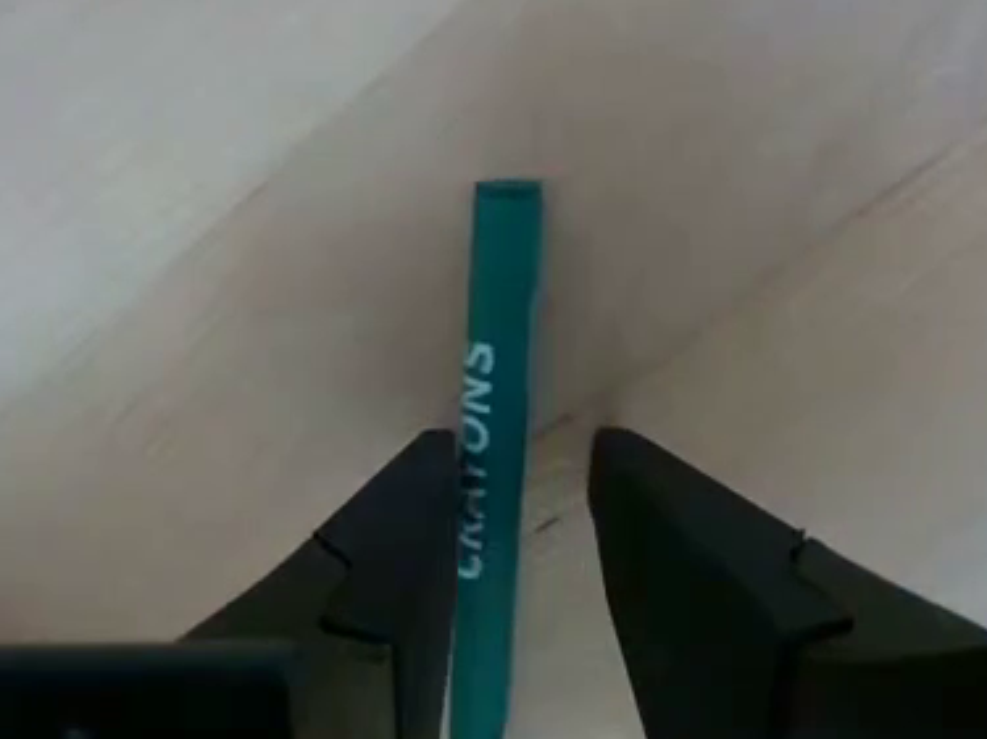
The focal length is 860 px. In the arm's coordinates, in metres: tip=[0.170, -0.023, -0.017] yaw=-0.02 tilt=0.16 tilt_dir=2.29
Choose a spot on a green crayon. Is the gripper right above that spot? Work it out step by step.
Green crayon: pixel (480, 464)
Where the gripper would land: (523, 475)
Gap right in the picture ≈ -0.005 m
Gap up in the picture ≈ 0.005 m
Picture right, in the arm's axes = (cos(yaw), sin(yaw)) = (cos(-0.02), sin(-0.02)) = (1.000, -0.020)
Picture up, in the arm's axes = (-sin(yaw), cos(yaw)) = (0.020, 1.000)
Move = gap right × picture right + gap up × picture up = -0.005 × (1.000, -0.020) + 0.005 × (0.020, 1.000) = (-0.005, 0.005) m
Target = tip + move = (0.170, -0.023) + (-0.005, 0.005) = (0.165, -0.018) m
Length of the move = √((-0.005)² + 0.005²) = 0.007 m
Lined up (within 0.02 m)? 0.007 < 0.02, so yes
